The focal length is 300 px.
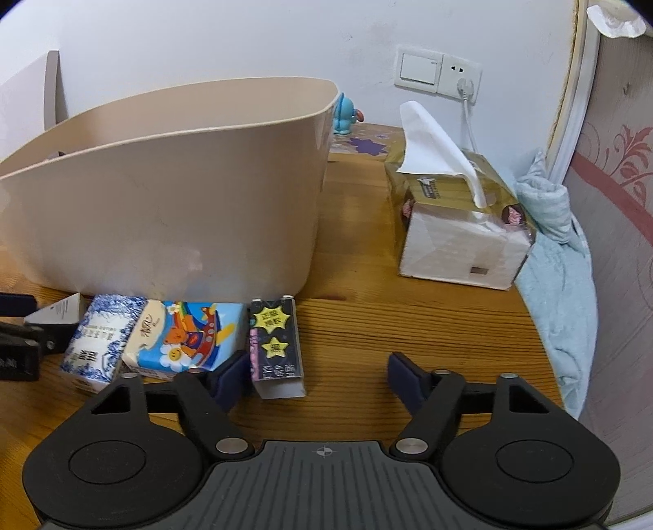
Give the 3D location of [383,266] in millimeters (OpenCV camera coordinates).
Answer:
(46, -17, 234)

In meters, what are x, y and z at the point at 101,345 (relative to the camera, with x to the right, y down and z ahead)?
(-0.131, 0.034, 0.141)

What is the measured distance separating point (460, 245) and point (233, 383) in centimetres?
17.2

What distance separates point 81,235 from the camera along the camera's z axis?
0.130 meters

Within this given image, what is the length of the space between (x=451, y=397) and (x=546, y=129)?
2.451ft

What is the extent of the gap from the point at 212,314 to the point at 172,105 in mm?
247

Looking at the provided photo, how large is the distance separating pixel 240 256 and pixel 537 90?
0.712 meters

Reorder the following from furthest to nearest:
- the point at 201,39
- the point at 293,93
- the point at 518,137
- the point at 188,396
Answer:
the point at 518,137
the point at 201,39
the point at 293,93
the point at 188,396

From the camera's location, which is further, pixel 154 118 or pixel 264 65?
pixel 264 65

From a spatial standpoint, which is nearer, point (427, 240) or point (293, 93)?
point (427, 240)

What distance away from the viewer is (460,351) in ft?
0.595

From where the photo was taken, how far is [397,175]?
0.746 ft

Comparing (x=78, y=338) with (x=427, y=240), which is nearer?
(x=78, y=338)

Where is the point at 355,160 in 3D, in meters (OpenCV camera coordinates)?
(0.041, -0.172, 0.385)

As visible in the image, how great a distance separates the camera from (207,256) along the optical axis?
0.477 ft

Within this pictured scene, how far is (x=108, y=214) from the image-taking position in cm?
12.1

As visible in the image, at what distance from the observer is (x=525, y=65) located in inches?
15.75

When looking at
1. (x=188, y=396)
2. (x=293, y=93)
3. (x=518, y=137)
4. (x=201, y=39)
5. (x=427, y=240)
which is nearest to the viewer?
(x=188, y=396)

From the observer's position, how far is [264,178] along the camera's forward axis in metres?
0.119

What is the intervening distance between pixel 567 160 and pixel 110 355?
82.5 centimetres

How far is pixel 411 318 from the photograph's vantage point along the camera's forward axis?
198mm

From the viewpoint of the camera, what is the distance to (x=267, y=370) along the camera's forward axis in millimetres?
139

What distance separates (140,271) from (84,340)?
2.34 inches
